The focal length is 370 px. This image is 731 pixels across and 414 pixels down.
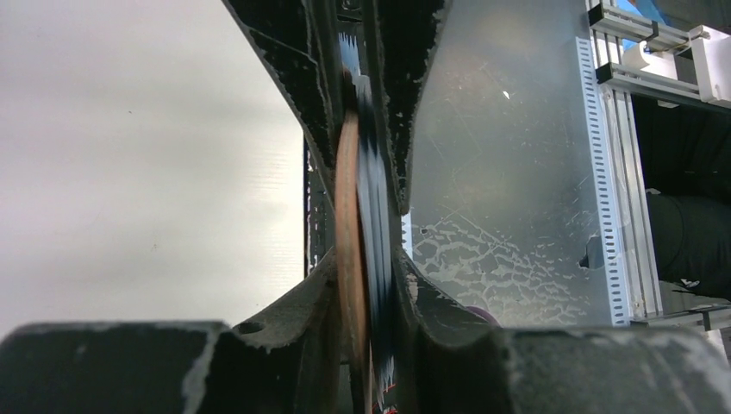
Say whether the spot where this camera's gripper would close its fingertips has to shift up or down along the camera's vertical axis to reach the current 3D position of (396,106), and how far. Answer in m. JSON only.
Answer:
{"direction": "up", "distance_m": 0.041}

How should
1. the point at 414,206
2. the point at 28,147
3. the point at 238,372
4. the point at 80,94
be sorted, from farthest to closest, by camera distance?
the point at 414,206, the point at 80,94, the point at 28,147, the point at 238,372

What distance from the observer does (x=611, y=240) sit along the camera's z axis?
0.589 metres

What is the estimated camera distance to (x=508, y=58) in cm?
56.8

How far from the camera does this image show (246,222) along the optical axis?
38.8cm

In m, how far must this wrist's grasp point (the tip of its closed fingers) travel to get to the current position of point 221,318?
0.274

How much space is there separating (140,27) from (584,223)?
635mm

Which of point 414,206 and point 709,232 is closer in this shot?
point 414,206

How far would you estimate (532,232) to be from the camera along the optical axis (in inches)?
20.80

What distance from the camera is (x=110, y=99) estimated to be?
1.175ft

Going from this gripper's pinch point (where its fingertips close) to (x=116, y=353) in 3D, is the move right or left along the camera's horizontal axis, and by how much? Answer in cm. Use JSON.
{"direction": "left", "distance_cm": 2.1}

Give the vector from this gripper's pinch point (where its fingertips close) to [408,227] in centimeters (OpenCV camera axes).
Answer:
(4.7, 0.5, 30.5)

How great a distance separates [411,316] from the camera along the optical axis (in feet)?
0.278

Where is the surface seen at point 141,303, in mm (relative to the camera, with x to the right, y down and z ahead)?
(-212, 87, 341)

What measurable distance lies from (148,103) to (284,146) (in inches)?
5.44

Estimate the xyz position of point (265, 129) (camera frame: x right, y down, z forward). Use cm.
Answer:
(-11.7, -8.6, 41.1)

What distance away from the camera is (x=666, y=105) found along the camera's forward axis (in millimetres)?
751

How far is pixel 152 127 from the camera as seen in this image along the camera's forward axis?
368 millimetres

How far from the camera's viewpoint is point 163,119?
37.3 cm

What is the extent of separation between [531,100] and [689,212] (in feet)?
1.390

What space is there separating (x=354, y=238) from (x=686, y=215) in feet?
2.843

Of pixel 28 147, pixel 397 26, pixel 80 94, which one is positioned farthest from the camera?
pixel 80 94

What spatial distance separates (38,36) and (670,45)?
3.251ft

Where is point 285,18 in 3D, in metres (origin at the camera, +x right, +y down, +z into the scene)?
(-0.015, -0.034, 0.066)

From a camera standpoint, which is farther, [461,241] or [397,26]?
[461,241]

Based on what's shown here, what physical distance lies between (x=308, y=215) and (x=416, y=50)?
1.158 ft

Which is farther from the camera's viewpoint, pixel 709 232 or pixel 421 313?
pixel 709 232
